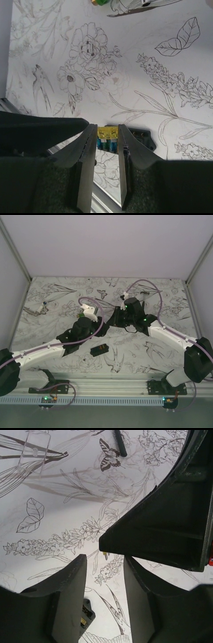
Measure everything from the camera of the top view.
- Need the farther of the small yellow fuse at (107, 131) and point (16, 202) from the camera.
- The small yellow fuse at (107, 131).
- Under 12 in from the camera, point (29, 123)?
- Yes.
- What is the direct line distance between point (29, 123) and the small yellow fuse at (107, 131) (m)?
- 0.069 m.
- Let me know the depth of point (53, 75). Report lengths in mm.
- 442 mm.
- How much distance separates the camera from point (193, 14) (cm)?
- 23.1 cm.
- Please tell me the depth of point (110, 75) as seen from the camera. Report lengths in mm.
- 330 mm.
